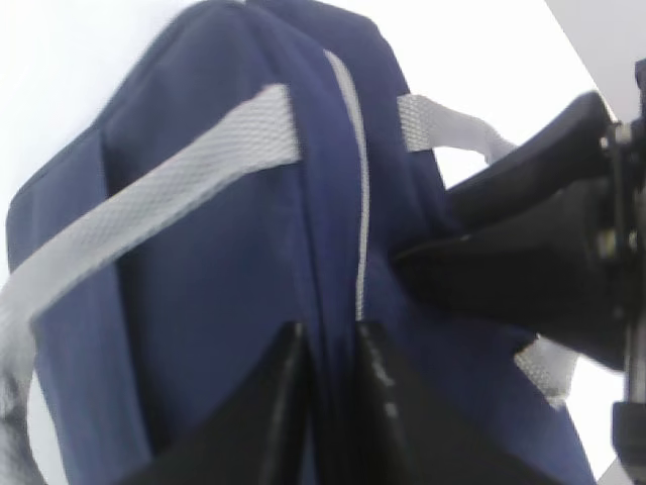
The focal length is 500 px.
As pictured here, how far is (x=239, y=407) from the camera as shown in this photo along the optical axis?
8.0 cm

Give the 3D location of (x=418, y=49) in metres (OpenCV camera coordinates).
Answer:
(0.098, -0.182, 0.513)

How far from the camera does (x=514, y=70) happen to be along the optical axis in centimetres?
58.3

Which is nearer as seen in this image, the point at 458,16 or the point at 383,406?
the point at 383,406

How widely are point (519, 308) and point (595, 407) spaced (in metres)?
0.382

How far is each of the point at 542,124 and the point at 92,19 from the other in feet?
1.526

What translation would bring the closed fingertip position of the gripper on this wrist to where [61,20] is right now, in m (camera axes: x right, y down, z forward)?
(-0.180, -0.175, 0.220)

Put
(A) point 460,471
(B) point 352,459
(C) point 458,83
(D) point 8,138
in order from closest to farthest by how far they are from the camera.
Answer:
(A) point 460,471 → (B) point 352,459 → (D) point 8,138 → (C) point 458,83

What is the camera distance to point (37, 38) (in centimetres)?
32.8

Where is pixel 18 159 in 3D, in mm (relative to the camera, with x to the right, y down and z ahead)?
(-179, -39, 295)

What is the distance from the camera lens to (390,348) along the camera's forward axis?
0.330 feet

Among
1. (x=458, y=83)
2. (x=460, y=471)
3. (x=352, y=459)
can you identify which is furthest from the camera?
(x=458, y=83)

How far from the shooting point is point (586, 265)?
0.121 m

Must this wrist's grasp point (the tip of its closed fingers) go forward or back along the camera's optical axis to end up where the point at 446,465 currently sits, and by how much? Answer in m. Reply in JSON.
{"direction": "back", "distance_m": 0.055}

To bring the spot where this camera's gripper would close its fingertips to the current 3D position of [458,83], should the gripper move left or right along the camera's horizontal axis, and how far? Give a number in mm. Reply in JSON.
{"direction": "right", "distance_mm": 140}

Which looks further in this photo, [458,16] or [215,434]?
[458,16]

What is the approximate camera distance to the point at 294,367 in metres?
0.093

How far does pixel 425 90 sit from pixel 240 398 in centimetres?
45.7

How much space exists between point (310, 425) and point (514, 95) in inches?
21.38

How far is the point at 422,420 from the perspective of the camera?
0.076 meters

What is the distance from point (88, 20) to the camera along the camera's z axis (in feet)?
1.148

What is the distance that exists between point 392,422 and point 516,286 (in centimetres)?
6.9

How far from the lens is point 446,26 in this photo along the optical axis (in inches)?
21.67

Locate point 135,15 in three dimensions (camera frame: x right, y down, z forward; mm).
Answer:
(-138, -155, 369)

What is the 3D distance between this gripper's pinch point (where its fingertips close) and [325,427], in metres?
0.020

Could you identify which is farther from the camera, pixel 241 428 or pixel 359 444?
pixel 359 444

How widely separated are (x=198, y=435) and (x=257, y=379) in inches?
0.71
